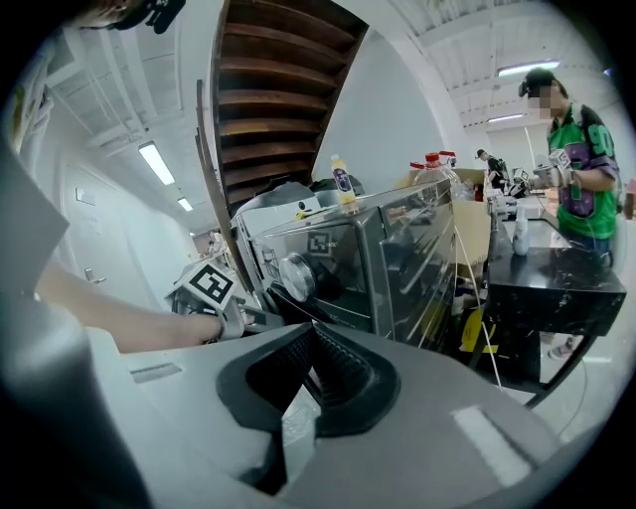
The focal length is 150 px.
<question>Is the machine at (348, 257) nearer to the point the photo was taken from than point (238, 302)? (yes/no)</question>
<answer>Yes</answer>
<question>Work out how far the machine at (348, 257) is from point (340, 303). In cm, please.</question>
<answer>I get 5.5 cm.</answer>
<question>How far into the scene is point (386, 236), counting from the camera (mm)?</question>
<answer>Roughly 123 mm.</answer>
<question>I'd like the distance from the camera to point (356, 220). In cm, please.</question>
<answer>It's about 10.9 cm away.</answer>
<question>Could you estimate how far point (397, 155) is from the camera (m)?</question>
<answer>The camera is 1.039 m from point (397, 155).</answer>
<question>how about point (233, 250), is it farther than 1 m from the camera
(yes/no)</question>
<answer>Yes</answer>
